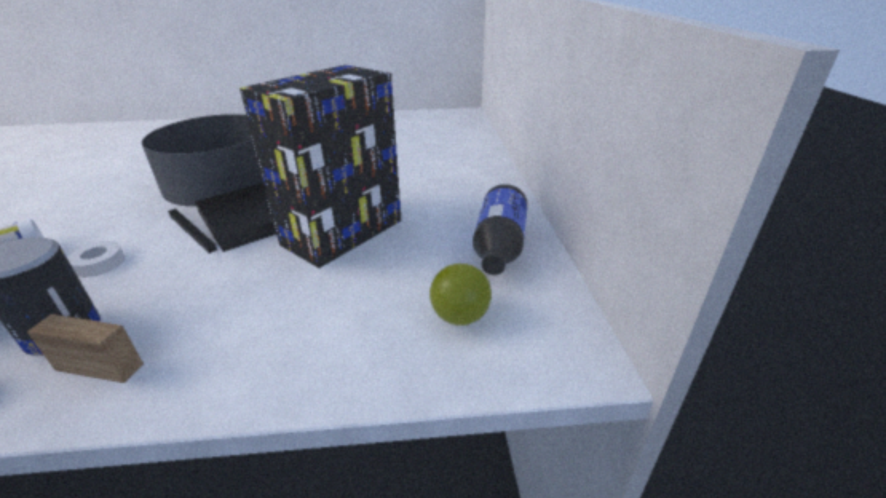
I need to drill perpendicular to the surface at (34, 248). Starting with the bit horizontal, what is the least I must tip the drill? 90°
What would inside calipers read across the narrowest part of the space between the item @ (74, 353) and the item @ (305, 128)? 9 inches
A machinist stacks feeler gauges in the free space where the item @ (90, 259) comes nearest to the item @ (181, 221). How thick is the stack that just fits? 3 inches
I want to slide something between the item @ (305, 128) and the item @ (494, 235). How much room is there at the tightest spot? 5 inches
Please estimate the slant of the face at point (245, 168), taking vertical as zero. 0°
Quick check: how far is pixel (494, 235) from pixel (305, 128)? 10 inches
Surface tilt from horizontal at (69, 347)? 89°
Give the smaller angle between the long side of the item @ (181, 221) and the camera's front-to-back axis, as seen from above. 46°
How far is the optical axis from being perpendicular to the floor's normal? 34°
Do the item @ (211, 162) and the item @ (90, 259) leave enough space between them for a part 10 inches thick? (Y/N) N
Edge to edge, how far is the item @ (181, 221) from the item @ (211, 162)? 1 inch
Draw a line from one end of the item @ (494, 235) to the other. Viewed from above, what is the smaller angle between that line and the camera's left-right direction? 78°
